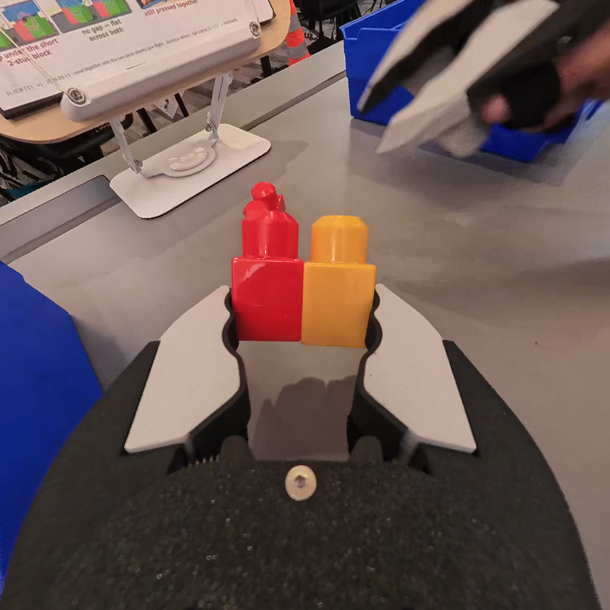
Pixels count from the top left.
**Which of the two, the red block at pixel (267, 297) or the white stand at pixel (198, 171), is further from the camera?**
white stand

**distance camera the grey table at pixel (462, 297)
Report lengths in centimetres. Digits only.**
21

**Is the instruction sheet at pixel (132, 43) less than 50 cm out from the lens?**
yes

**How far off is the blue bin at pixel (515, 142) from whoever took this picture? Report lengths in centimetres. Digits only.**
28

**From the camera's point of view, is pixel (558, 86) or the yellow block at pixel (336, 303) farther away?**
pixel (558, 86)

